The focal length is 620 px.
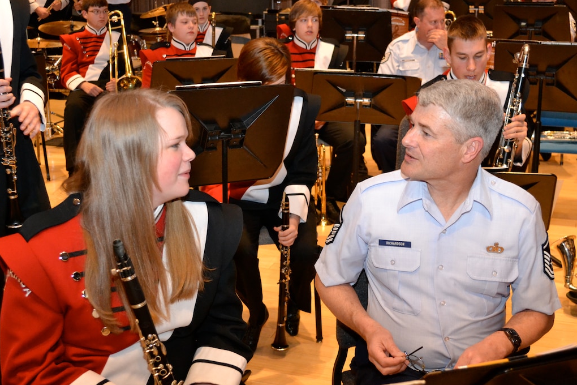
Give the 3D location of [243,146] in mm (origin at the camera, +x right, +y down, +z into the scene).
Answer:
(-180, -183, 2501)

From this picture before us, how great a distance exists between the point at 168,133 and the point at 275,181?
143 centimetres

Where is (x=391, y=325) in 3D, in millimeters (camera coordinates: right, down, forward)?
(308, 398, 1864)

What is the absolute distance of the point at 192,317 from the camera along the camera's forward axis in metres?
1.64

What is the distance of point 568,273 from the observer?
3370mm

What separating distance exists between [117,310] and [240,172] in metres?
1.14

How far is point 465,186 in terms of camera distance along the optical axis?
6.12ft

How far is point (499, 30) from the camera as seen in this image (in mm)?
5426

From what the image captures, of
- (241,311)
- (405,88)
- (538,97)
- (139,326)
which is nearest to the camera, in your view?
(139,326)

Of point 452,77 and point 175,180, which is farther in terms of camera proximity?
point 452,77

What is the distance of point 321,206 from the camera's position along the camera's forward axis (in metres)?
4.59

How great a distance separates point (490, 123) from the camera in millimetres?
1840

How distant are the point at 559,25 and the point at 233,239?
4649 millimetres

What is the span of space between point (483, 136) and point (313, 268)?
135 centimetres

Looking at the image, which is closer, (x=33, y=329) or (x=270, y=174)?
(x=33, y=329)

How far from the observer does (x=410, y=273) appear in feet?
5.95

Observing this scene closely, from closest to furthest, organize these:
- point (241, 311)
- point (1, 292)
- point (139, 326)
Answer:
point (139, 326), point (241, 311), point (1, 292)

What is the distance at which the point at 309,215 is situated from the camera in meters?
3.07

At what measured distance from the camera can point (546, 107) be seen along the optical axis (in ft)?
13.8

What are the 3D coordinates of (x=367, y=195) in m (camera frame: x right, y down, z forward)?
(0.24, 0.01, 1.87)

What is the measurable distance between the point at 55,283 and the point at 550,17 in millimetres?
4945

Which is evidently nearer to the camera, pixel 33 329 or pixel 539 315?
pixel 33 329

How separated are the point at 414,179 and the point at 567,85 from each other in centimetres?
268
